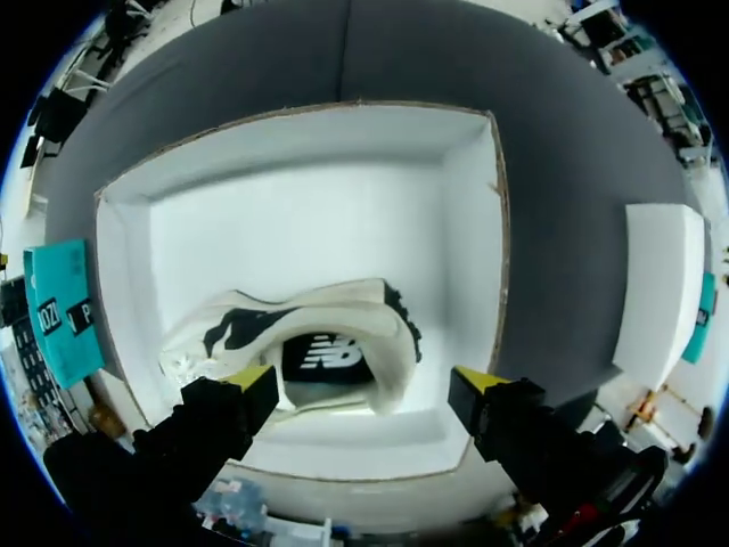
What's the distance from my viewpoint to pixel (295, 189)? 21.7 cm.
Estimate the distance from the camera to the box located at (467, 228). 17.6 cm.
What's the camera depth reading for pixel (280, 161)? 20.8 cm.
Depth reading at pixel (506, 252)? 12.8 cm.
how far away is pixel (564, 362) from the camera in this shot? 25.6 cm.
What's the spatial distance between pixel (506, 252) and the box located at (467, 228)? 5.3 cm.
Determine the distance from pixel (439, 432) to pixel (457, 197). 23.7 cm.
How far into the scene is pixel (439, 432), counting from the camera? 21.4 cm.
